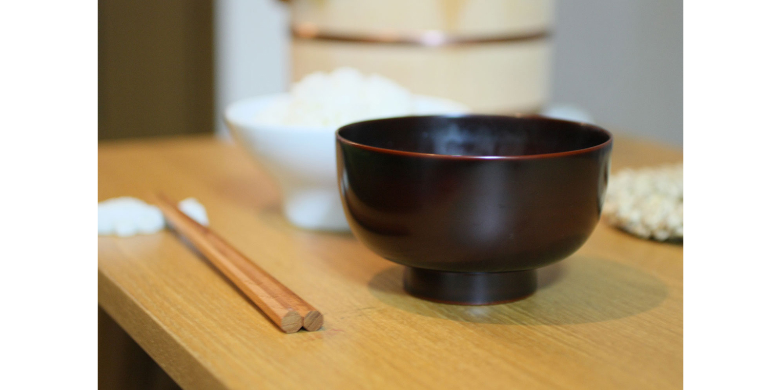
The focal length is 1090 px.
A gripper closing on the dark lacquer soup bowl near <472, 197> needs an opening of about 0.108 m.
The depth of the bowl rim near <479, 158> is 0.439 m.
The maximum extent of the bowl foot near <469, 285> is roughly 0.058 m.
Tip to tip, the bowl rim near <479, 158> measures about 0.112 m.
